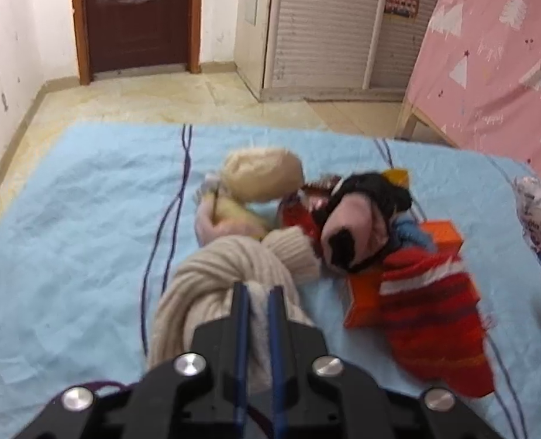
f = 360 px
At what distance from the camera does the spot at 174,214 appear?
roughly 26 cm
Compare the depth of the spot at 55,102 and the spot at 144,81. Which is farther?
the spot at 144,81
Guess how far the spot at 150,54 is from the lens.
roughly 231 cm
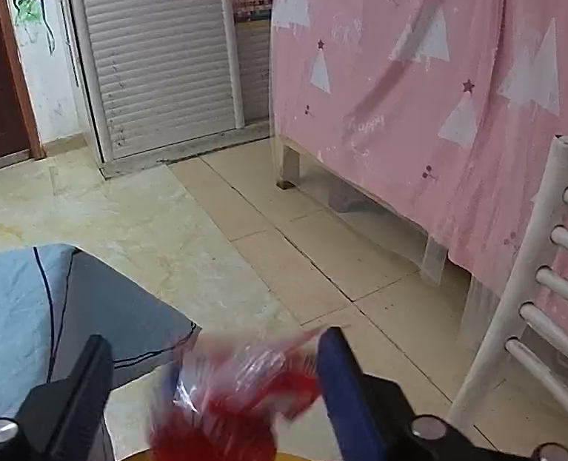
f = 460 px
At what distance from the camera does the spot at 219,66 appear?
roughly 218 cm
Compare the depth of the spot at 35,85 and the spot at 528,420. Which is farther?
the spot at 35,85
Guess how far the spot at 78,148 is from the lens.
roughly 249 cm
